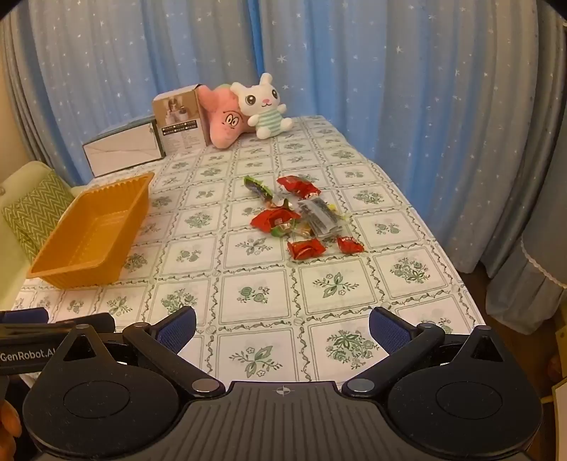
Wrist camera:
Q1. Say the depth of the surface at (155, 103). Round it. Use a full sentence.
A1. The camera's distance to the surface at (155, 103) comes out to 61 cm.

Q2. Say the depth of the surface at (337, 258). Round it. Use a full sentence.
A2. The camera's distance to the surface at (337, 258) comes out to 35 cm.

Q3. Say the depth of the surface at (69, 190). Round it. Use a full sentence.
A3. The camera's distance to the surface at (69, 190) comes out to 112 cm.

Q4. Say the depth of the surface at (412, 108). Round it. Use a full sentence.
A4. The camera's distance to the surface at (412, 108) comes out to 77 cm.

